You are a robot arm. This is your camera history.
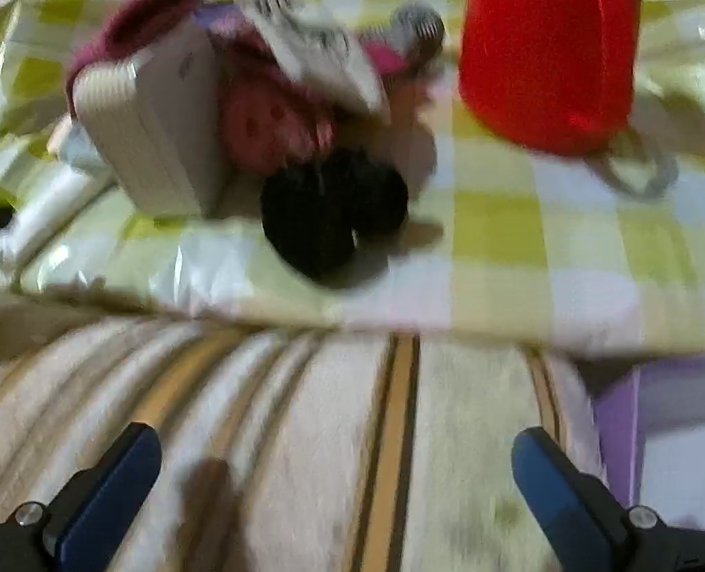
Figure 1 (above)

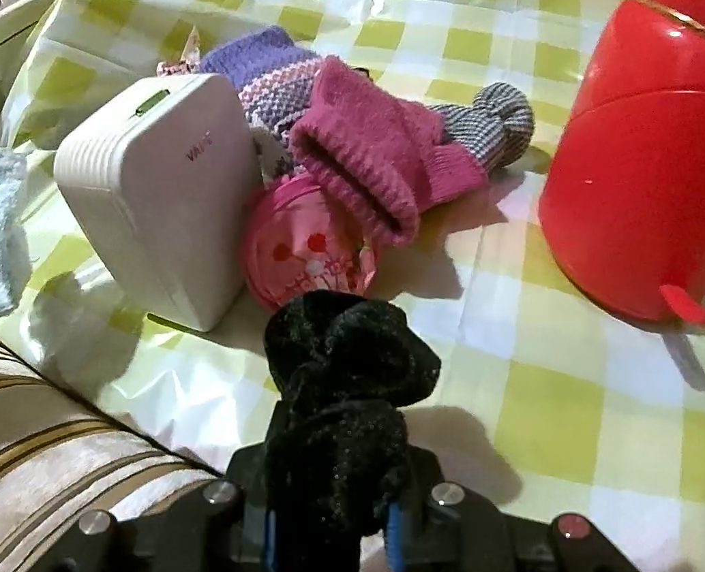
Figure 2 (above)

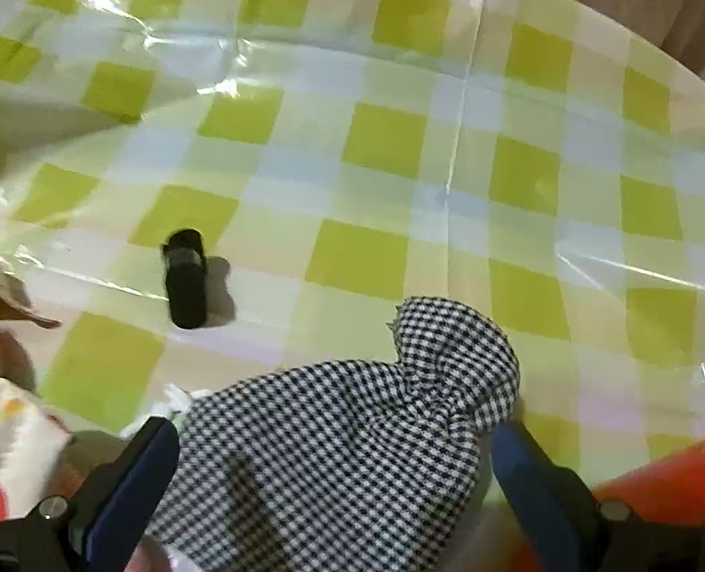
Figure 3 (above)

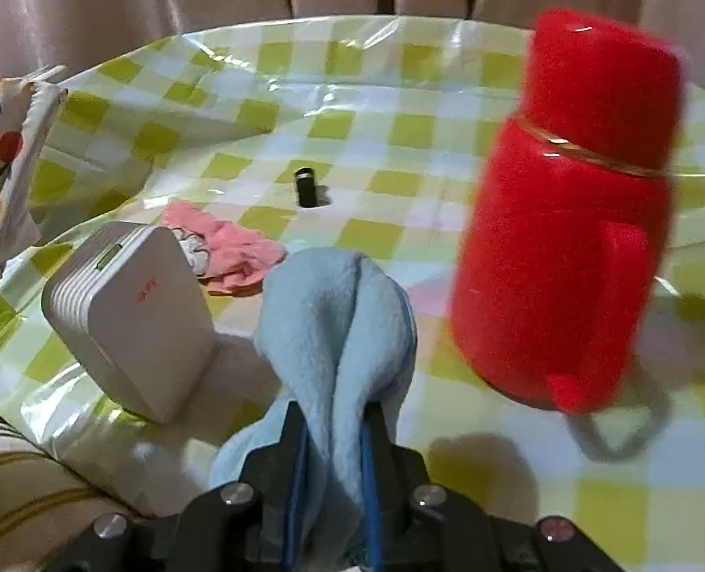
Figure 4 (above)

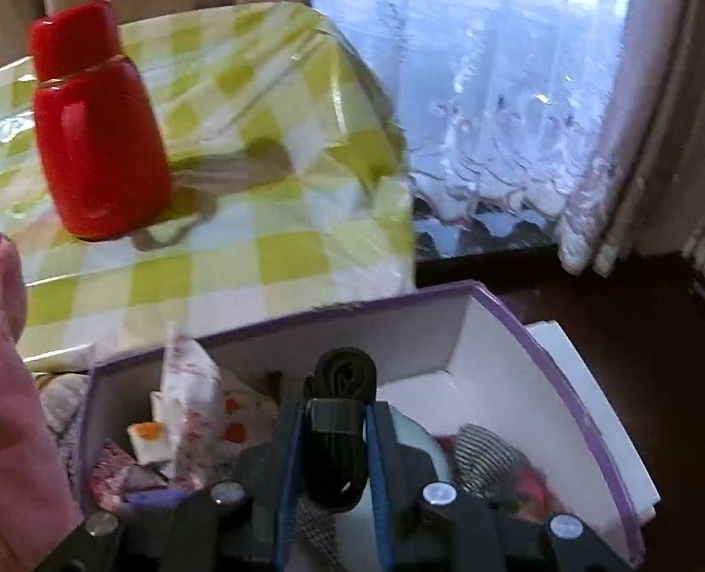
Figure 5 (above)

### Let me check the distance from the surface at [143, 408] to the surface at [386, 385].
Approx. 21.2 centimetres.

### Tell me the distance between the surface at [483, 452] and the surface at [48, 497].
Approx. 25.2 centimetres.

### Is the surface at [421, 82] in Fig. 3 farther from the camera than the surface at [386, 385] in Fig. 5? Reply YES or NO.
NO.

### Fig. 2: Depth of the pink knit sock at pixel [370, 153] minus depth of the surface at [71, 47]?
Approx. -13.8 centimetres.

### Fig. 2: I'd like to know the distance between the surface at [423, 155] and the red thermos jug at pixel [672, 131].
Approx. 14.5 centimetres.

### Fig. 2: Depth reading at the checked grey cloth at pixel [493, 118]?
Approx. 26.4 centimetres.

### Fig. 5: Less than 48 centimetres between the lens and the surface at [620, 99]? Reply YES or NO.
NO.

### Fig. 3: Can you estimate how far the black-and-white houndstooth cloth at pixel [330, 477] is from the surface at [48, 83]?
Approx. 34.5 centimetres.

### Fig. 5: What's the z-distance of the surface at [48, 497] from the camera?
Approx. 9.8 centimetres.

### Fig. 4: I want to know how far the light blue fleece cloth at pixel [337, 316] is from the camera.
Approx. 12.7 centimetres.

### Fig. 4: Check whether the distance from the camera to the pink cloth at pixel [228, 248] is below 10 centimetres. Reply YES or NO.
NO.

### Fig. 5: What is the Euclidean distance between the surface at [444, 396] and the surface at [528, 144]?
Approx. 96.6 centimetres.

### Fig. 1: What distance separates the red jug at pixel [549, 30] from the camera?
Approx. 19.9 centimetres.

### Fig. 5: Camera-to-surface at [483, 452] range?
Approx. 25.8 centimetres.

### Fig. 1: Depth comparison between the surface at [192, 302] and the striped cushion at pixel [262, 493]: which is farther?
The surface at [192, 302].

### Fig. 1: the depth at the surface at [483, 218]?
Approx. 24.5 centimetres.

